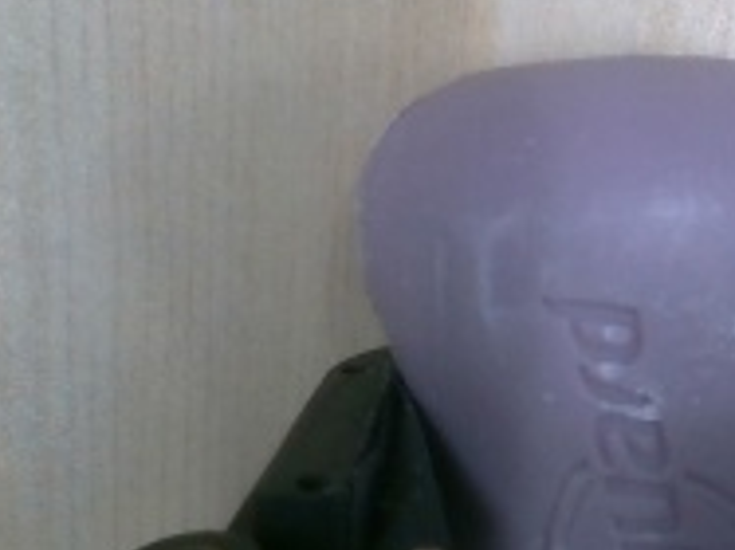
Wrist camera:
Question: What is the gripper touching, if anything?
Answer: The dark gripper finger appears to be touching the side of a smooth purple object that looks like a bar of soap.

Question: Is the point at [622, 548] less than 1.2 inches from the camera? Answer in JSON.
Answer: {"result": false}

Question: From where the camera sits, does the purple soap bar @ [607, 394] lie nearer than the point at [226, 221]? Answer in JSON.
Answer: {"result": true}

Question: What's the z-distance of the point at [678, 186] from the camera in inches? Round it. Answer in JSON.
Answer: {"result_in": 3}

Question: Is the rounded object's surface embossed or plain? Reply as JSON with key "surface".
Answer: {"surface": "embossed"}

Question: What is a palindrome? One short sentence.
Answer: A palindrome is a word or phrase that reads the same forwards and backwards.

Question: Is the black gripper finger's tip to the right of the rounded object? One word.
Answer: No

